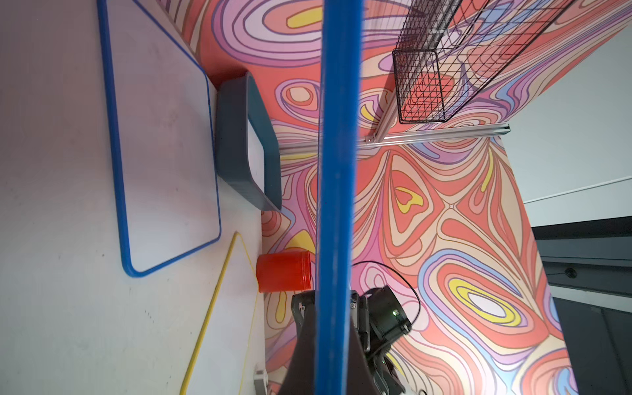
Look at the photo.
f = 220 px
**Between pixel x=435, y=51 and pixel x=444, y=279, how far is it?
1) 63.9 cm
2) 99.1 cm**
1)

**Tell me the distance from the viewpoint to pixel x=148, y=243.
1) 12.5 cm
2) 25.2 cm
3) 6.2 cm
4) 50.7 cm**
2)

**Could you check which is nearer to the camera, pixel x=415, y=279 or pixel x=124, y=322?
1) pixel x=415, y=279
2) pixel x=124, y=322**
2)

**the camera and pixel x=552, y=34 less than 40 cm apart?
1) Yes
2) No**
2)

**Say which is nearer to the lens: pixel x=444, y=279 or pixel x=435, y=51.
1) pixel x=435, y=51
2) pixel x=444, y=279**
1)

